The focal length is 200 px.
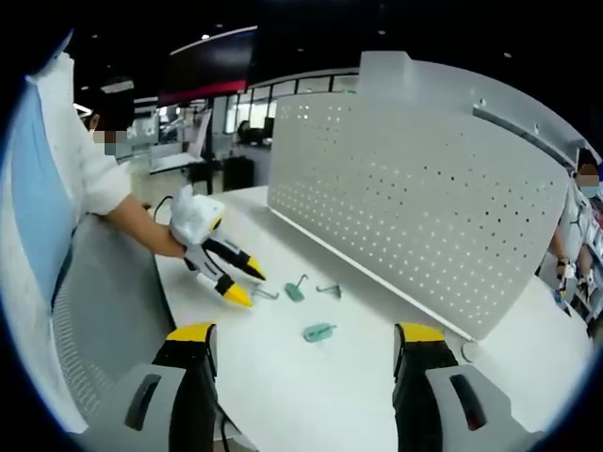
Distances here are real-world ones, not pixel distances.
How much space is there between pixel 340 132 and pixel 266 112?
17.504 ft

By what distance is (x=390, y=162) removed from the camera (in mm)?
327

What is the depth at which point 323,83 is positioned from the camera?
332.6 centimetres

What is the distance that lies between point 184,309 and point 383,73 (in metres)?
3.23

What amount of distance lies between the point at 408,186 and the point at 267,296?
320mm

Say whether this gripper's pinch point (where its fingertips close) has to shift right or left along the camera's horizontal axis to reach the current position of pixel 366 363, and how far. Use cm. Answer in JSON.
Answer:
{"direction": "right", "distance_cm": 7.9}

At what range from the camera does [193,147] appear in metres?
0.88

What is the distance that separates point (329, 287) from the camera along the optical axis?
0.38 m

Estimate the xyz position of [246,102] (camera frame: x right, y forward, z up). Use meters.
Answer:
(-1.733, 4.802, 3.900)

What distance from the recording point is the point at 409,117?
0.888ft

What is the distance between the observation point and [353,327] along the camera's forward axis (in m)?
0.30

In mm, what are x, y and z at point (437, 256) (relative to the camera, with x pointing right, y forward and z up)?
(239, 301, -42)

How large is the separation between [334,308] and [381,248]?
0.514 ft

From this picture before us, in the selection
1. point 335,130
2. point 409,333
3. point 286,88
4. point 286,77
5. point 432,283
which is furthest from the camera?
point 286,88

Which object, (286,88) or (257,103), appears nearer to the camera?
(286,88)

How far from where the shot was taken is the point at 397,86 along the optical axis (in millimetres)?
1975

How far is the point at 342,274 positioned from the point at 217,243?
264 millimetres

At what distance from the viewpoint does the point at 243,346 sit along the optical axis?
24.6 centimetres

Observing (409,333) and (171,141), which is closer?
(409,333)

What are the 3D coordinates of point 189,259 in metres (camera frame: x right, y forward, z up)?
(-0.174, 0.265, -0.039)

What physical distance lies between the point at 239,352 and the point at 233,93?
88.6 cm

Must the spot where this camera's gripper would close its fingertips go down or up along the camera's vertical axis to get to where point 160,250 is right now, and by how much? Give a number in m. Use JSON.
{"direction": "up", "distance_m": 0.030}

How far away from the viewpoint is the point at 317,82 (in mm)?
3400

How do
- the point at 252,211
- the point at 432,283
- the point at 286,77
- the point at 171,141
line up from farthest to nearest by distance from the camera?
the point at 286,77 > the point at 171,141 > the point at 252,211 > the point at 432,283

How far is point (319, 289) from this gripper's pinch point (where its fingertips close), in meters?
0.25

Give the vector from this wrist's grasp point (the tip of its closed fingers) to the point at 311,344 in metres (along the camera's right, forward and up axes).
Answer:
(-0.002, 0.139, -0.110)

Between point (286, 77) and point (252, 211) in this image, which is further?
point (286, 77)
